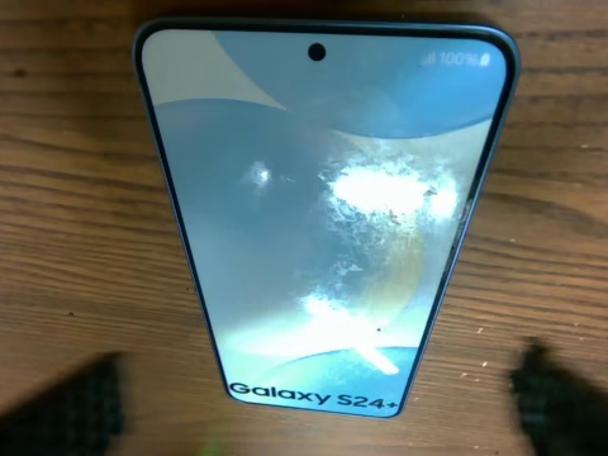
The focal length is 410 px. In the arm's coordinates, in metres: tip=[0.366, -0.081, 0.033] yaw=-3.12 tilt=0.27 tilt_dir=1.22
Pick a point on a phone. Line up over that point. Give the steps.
Phone: at (327, 120)
Spot straight below the gripper: (315, 276)
Offset right in the picture ~ 0.002 m
Offset up in the picture ~ 0.048 m
Picture right, in the arm's axes = (cos(yaw), sin(yaw)) = (cos(-3.12), sin(-3.12)) = (-1.000, -0.022)
Picture up, in the arm's axes = (-sin(yaw), cos(yaw)) = (0.022, -1.000)
Move = offset right * picture right + offset up * picture up = 0.002 * (-1.000, -0.022) + 0.048 * (0.022, -1.000) = (-0.001, -0.048) m
Target = tip + move = (0.366, -0.081) + (-0.001, -0.048) = (0.365, -0.129) m
Length of the move = sqrt((-0.001)**2 + (-0.048)**2) = 0.048 m
Lined up already (within 0.02 m)? 0.048 >= 0.02, so no
